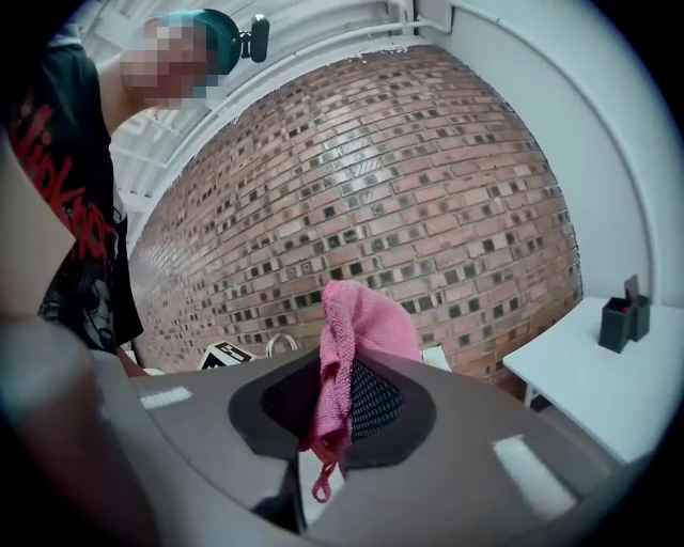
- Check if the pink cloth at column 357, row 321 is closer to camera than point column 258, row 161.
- Yep
